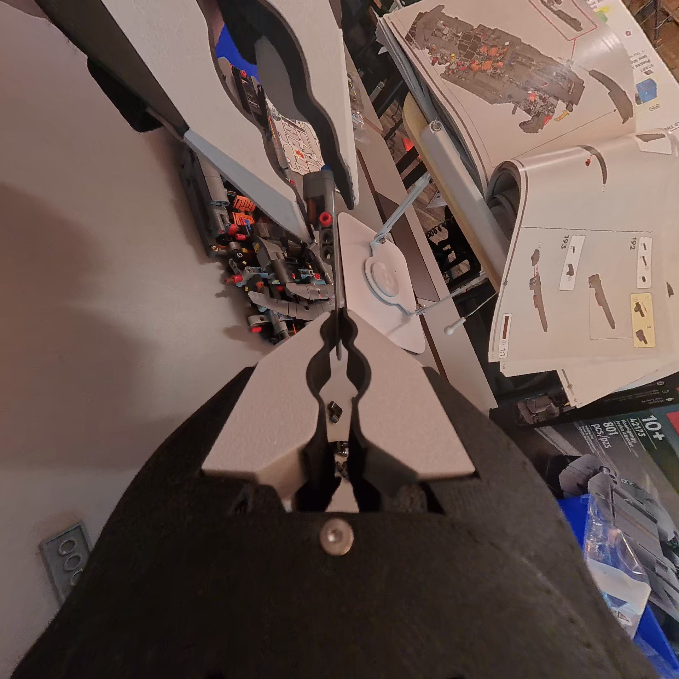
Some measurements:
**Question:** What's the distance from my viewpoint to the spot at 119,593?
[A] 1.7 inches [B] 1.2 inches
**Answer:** [A]

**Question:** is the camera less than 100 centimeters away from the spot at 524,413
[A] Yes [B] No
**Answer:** [A]

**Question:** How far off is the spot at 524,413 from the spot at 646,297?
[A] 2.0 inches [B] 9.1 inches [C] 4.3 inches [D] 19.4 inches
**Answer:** [B]

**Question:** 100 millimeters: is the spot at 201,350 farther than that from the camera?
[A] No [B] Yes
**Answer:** [B]

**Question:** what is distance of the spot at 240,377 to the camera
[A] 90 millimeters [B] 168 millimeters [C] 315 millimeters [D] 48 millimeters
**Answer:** [A]

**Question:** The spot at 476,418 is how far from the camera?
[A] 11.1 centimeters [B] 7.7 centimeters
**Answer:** [B]

